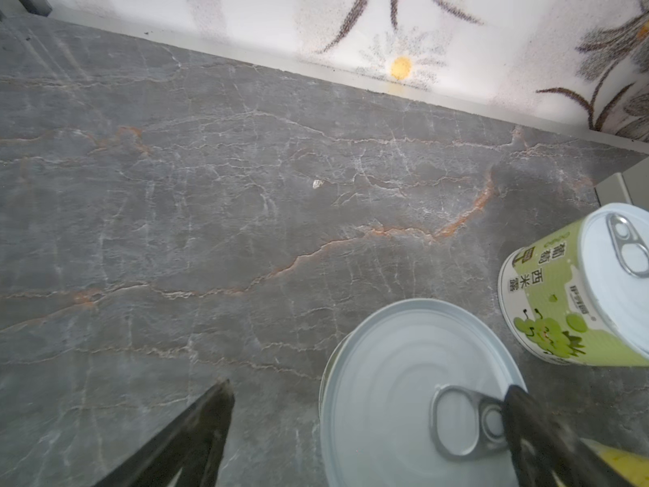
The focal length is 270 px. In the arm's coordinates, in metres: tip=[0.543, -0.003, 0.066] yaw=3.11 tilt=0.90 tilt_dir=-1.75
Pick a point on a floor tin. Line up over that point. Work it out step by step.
Floor tin: at (405, 379)
Going straight down, the gripper lands at: (363, 397)
Error right in the image ≈ 0.015 m
Error up in the image ≈ 0.005 m
Image right, in the arm's axes = (cos(yaw), sin(yaw)) = (cos(3.11), sin(3.11)) = (-1.000, 0.032)
Image up, in the arm's axes = (-sin(yaw), cos(yaw)) = (-0.032, -1.000)
Move = error right · image right + error up · image up = 0.015 · (-1.000, 0.032) + 0.005 · (-0.032, -1.000) = (-0.015, -0.005) m
Goal = tip + move = (0.543, -0.003) + (-0.015, -0.005) = (0.528, -0.008) m
Length of the move = √((-0.015)² + (-0.005)²) = 0.016 m
Lined up before the move (within 0.02 m)? 0.016 < 0.02, so yes
